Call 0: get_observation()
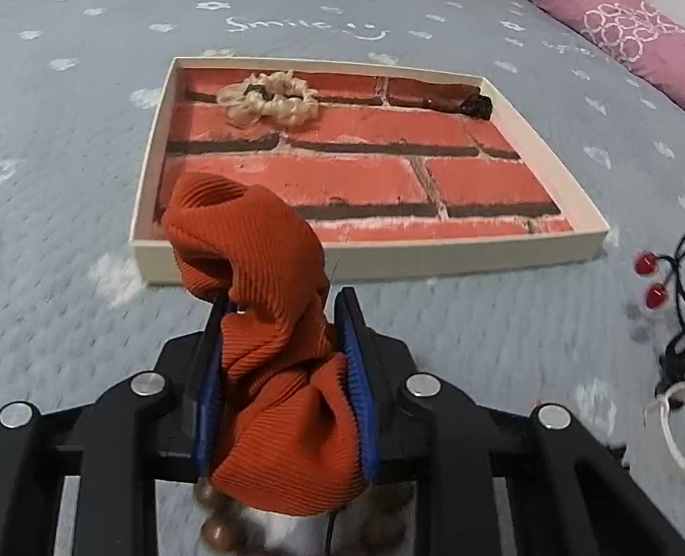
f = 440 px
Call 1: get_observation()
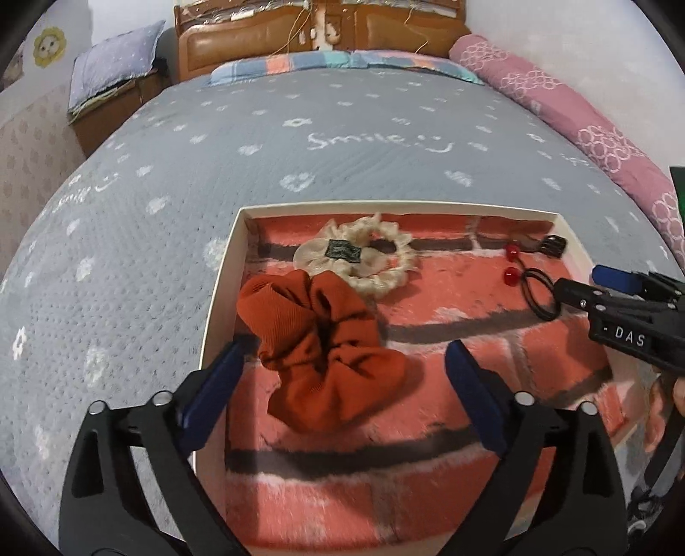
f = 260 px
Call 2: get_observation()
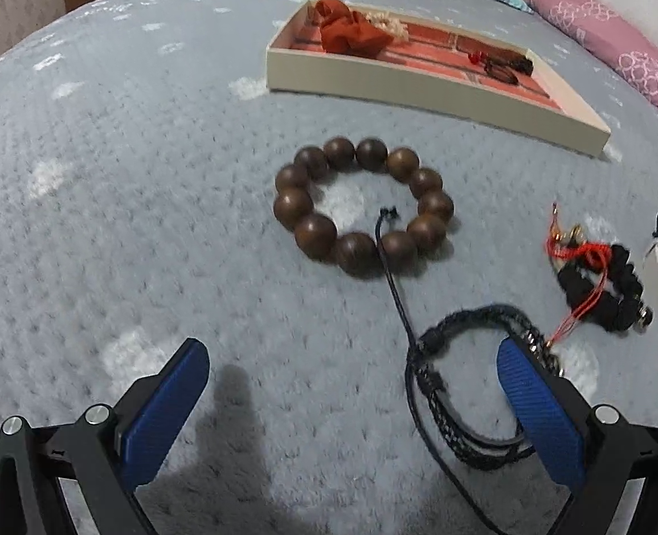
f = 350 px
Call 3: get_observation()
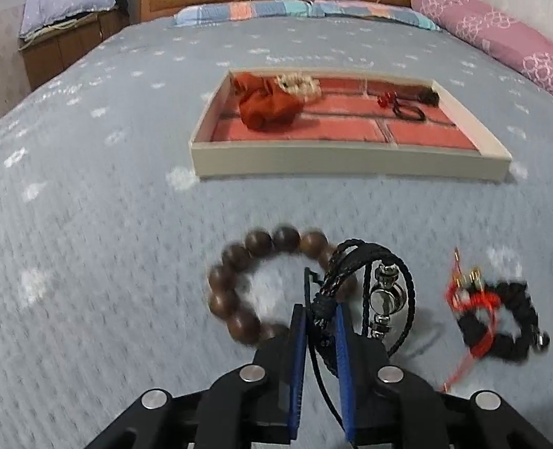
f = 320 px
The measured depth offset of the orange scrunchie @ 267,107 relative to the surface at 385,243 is 100 mm.
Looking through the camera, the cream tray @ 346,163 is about 281 mm away.
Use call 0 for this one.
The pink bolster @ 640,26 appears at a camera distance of 733 mm.
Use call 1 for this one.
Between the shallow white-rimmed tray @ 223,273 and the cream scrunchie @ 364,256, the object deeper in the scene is the cream scrunchie.
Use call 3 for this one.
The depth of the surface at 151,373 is 162 mm.
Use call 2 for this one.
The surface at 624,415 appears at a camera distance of 115 mm.
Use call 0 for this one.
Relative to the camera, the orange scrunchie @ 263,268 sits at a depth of 85 mm.
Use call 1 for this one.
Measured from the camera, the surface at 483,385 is 78 mm away.
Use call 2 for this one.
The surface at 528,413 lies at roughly 86 mm from the camera.
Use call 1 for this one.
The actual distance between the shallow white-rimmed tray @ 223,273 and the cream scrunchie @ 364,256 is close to 102 mm.
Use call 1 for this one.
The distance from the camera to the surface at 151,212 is 261 mm.
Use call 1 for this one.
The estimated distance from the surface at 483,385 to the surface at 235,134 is 493 mm.
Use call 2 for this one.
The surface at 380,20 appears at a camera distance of 367 mm.
